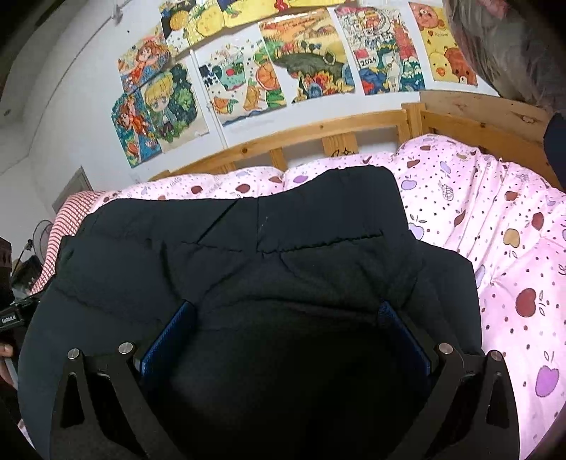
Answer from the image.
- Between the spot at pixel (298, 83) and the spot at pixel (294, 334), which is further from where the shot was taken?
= spot at pixel (298, 83)
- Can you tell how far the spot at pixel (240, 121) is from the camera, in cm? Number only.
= 71.9
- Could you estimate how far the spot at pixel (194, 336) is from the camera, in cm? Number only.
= 10.1
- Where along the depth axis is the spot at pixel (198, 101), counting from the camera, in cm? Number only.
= 67.5
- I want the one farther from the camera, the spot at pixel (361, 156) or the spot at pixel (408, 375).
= spot at pixel (361, 156)
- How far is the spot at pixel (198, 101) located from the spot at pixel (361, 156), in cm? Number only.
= 71.8
